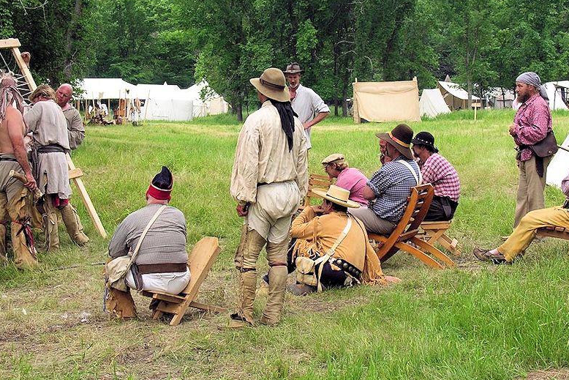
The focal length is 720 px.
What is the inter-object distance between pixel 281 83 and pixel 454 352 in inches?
90.8

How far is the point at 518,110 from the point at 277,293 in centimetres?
381

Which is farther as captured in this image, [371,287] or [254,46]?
[254,46]

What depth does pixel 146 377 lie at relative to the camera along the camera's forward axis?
4.45 m

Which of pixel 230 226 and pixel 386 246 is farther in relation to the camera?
pixel 230 226

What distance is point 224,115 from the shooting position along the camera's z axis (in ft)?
138

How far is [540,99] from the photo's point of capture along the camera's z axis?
24.7 feet

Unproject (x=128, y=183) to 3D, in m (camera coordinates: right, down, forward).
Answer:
(-2.42, -0.10, 11.09)

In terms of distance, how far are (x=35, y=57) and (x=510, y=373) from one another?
47.3 ft

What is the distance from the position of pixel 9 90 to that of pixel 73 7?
33.3 ft

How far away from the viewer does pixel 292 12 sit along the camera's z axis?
124 feet

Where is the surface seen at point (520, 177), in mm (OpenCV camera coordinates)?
(2598, -137, 7904)

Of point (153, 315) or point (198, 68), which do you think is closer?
point (153, 315)

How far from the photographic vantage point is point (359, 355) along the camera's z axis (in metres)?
4.45

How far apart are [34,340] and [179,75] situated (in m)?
54.8

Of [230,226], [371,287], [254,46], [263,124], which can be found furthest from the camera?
[254,46]

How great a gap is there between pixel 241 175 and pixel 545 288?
8.13 ft

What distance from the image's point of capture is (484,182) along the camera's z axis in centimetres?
1144

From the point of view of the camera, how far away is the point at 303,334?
16.6 ft

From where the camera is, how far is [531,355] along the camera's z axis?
4.38 m

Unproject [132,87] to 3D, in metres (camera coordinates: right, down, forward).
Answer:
(-8.78, -5.89, 41.08)

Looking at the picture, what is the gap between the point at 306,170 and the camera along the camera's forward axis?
5.57m

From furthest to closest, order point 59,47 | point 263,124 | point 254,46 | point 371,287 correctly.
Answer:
point 254,46 > point 59,47 > point 371,287 > point 263,124
